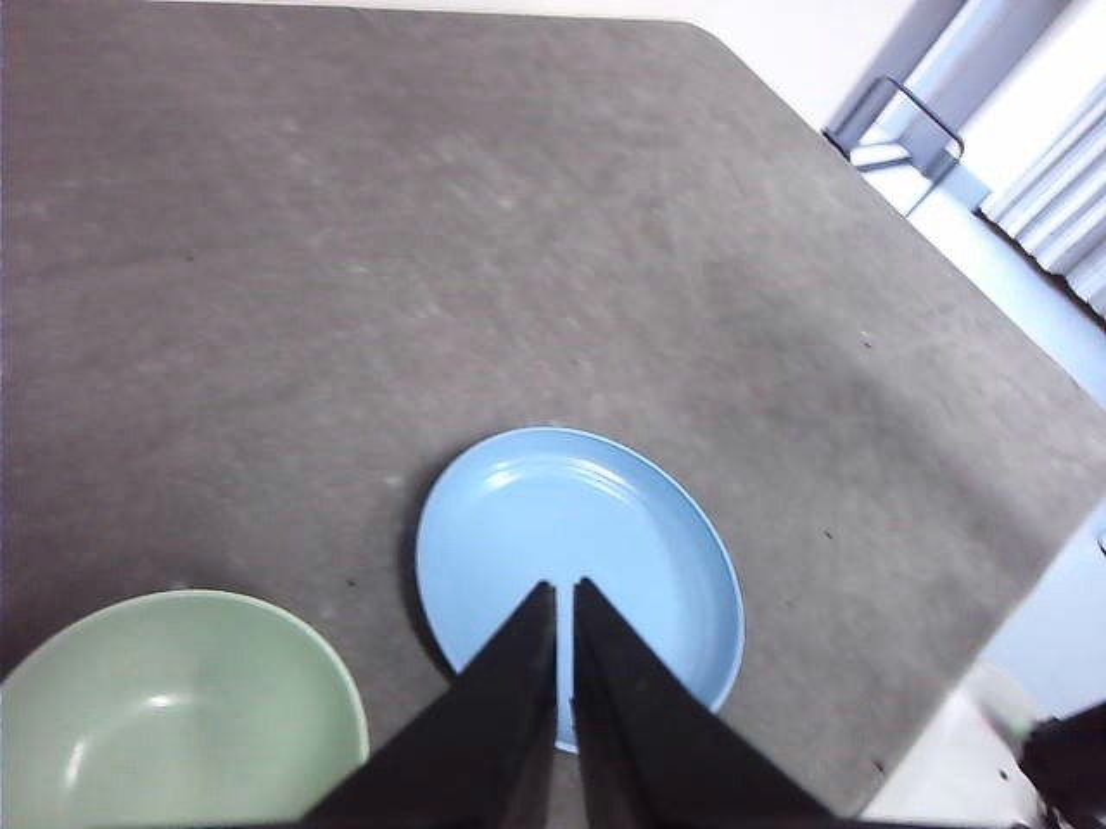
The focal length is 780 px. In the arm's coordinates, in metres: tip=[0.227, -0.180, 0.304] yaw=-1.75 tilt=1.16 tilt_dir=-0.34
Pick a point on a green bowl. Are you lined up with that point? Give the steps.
Green bowl: at (182, 707)
Spot straight below the gripper: below the image
Gap right in the image ≈ -0.081 m
Gap up in the image ≈ 0.089 m
Image right, in the arm's axes = (cos(yaw), sin(yaw)) = (cos(-1.75), sin(-1.75)) = (-0.178, -0.984)
Image up, in the arm's axes = (-sin(yaw), cos(yaw)) = (0.984, -0.178)
Move = gap right × image right + gap up × image up = -0.081 × (-0.178, -0.984) + 0.089 × (0.984, -0.178) = (0.102, 0.064) m
Target = tip + move = (0.227, -0.180) + (0.102, 0.064) = (0.329, -0.116) m
Length of the move = √(0.102² + 0.064²) = 0.120 m
Lined up (within 0.02 m)? 0.120 ≥ 0.02, so no
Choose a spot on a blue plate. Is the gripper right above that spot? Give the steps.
Blue plate: at (555, 505)
Spot straight below the gripper: below the image
Gap right in the image ≈ 0.090 m
Gap up in the image ≈ 0.237 m
Image right, in the arm's axes = (cos(yaw), sin(yaw)) = (cos(-1.75), sin(-1.75)) = (-0.178, -0.984)
Image up, in the arm's axes = (-sin(yaw), cos(yaw)) = (0.984, -0.178)
Move = gap right × image right + gap up × image up = 0.090 × (-0.178, -0.984) + 0.237 × (0.984, -0.178) = (0.217, -0.131) m
Target = tip + move = (0.227, -0.180) + (0.217, -0.131) = (0.444, -0.311) m
Length of the move = √(0.217² + (-0.131)²) = 0.253 m
Lined up (within 0.02 m)? 0.253 ≥ 0.02, so no
